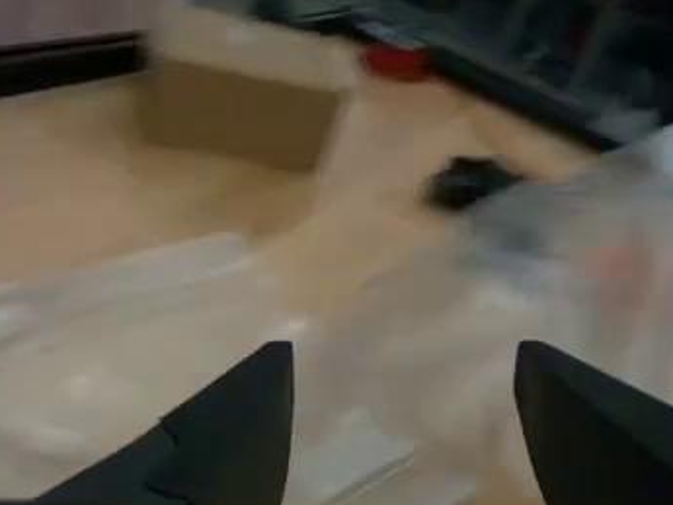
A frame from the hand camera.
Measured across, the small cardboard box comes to 102 mm.
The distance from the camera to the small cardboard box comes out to 336 mm.
